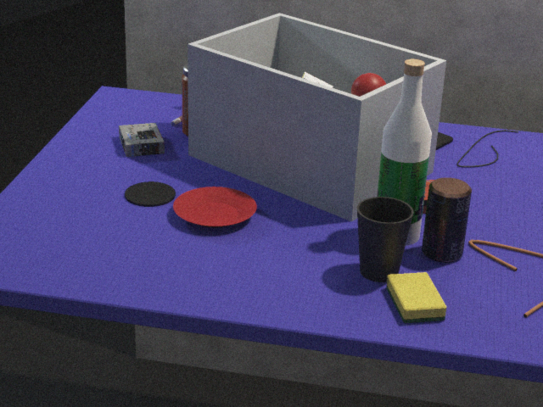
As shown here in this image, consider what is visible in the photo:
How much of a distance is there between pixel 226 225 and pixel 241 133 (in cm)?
20.7

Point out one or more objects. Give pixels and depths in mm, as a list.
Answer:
- coaster [149, 194]: 1796 mm

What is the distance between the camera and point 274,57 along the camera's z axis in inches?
80.47

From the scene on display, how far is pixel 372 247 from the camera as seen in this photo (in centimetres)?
154.4

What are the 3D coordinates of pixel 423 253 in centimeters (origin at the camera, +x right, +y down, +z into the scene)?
(24.3, 7.9, 164.7)

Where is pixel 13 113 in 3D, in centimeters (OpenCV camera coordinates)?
(-107.1, -37.6, 429.1)

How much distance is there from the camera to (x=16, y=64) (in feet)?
15.711

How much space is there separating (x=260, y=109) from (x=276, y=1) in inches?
22.91

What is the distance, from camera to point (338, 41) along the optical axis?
1945 millimetres

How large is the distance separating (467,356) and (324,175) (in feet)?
1.491

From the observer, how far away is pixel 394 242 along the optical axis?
5.036ft

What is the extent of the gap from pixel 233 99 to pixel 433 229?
0.444 meters

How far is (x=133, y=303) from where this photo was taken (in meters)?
1.502

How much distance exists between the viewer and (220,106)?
1851mm

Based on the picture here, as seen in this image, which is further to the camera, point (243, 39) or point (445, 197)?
point (243, 39)

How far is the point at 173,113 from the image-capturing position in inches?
83.75

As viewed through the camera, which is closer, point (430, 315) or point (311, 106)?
point (430, 315)

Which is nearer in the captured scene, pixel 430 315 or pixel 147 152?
pixel 430 315
